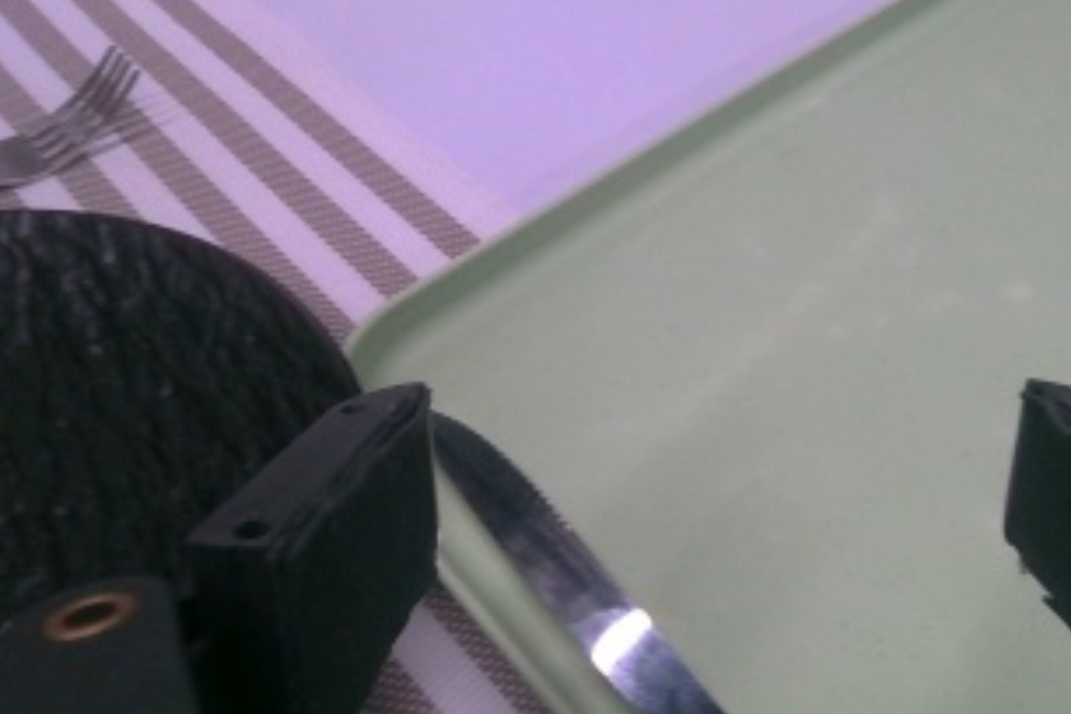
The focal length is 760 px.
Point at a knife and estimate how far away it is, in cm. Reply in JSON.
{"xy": [635, 659], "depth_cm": 16.0}
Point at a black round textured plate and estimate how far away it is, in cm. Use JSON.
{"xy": [120, 369], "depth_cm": 18.2}
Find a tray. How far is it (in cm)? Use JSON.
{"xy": [1044, 187], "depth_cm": 25.4}
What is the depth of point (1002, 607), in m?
0.172
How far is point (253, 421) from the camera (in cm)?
17.3
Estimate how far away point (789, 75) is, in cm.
26.9
